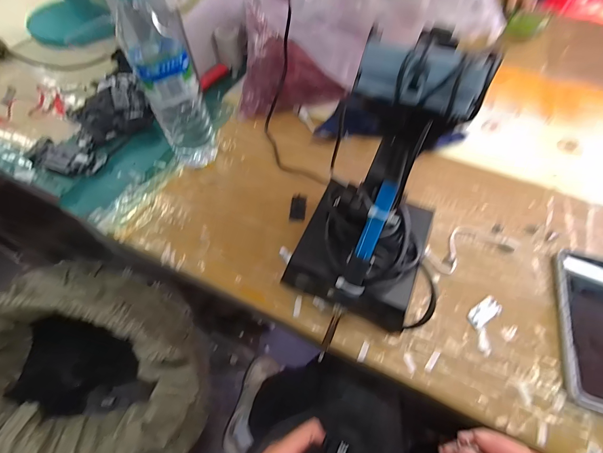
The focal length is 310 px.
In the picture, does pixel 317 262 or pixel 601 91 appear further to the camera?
pixel 601 91

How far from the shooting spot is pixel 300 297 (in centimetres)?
34.6

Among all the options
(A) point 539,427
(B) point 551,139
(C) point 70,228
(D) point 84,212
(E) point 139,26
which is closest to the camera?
(A) point 539,427

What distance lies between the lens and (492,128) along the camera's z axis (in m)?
0.487

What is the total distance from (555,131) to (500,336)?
0.358 m

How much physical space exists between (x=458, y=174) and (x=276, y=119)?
11.32 inches

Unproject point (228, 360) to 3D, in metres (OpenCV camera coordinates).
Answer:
(-0.240, 0.445, 1.030)

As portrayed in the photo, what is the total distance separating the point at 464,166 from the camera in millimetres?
442

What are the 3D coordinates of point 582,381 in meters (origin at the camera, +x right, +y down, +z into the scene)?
(0.260, 0.143, 0.287)

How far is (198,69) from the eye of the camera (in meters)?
0.553

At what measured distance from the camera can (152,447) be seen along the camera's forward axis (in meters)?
0.431

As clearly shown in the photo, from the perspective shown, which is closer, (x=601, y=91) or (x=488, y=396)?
(x=488, y=396)

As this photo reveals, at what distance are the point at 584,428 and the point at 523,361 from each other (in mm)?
64

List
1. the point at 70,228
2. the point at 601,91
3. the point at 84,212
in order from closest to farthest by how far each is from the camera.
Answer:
1. the point at 84,212
2. the point at 601,91
3. the point at 70,228

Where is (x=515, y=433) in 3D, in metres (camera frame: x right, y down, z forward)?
(0.192, 0.186, 0.279)

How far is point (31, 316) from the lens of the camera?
46.2cm

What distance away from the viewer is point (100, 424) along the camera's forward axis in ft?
1.512

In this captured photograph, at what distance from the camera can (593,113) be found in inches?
20.04

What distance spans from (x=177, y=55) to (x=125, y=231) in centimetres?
22.1

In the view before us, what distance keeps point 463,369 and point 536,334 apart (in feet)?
0.290

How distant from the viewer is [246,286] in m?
0.358

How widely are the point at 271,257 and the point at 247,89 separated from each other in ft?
0.964

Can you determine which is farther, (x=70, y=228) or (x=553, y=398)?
(x=70, y=228)
